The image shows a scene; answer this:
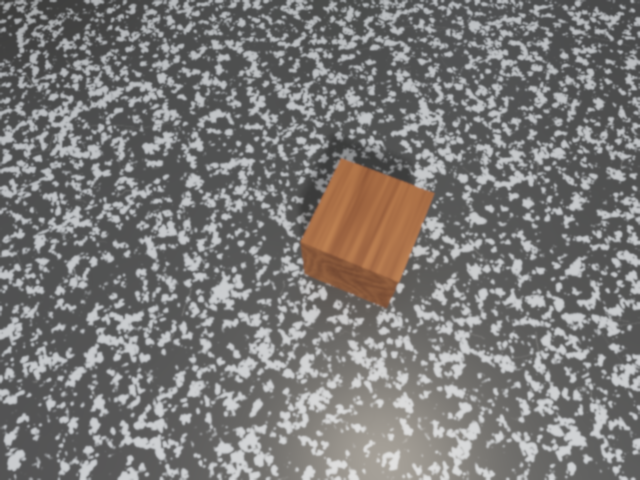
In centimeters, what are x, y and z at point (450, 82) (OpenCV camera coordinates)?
(7.9, -9.5, 30.8)

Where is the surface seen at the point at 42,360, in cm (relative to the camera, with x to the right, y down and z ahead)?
(-13.6, 5.9, 24.9)

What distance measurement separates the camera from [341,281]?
0.815 ft

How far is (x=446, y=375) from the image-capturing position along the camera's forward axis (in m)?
0.245

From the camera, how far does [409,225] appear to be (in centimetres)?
22.4

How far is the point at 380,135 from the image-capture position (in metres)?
0.295

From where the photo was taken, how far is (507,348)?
249 millimetres

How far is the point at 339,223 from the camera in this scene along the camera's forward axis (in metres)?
0.225

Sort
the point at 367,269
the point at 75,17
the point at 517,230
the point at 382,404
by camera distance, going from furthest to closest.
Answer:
the point at 75,17 > the point at 517,230 > the point at 382,404 > the point at 367,269

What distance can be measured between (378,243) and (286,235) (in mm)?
67

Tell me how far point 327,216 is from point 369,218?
0.061 ft

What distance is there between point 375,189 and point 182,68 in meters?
0.161

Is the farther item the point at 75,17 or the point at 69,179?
the point at 75,17

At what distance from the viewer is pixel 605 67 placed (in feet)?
1.022

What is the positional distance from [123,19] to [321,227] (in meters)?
0.214

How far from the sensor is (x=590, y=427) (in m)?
0.236

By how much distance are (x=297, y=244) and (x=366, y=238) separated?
0.058 meters

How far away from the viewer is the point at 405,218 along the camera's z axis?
0.225 m

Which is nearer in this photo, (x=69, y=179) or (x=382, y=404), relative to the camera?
(x=382, y=404)

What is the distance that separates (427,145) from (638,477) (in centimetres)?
19.1

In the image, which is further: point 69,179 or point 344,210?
point 69,179

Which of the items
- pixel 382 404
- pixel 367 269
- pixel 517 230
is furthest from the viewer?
pixel 517 230

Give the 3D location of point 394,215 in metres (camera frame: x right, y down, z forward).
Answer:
(0.033, -0.011, 0.226)
